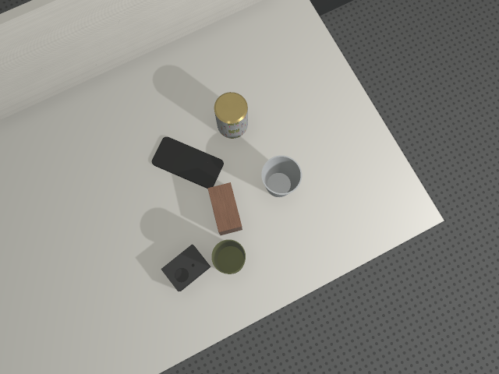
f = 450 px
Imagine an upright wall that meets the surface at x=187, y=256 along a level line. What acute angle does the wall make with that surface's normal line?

0 deg

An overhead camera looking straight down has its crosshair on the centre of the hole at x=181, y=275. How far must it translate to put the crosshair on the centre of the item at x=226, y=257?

110 mm

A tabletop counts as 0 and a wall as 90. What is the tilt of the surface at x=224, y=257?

0 deg

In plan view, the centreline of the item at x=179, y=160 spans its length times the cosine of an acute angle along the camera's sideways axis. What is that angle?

24 deg

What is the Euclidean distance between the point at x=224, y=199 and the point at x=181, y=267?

175 mm

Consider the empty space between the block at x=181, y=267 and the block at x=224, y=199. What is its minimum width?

60 mm

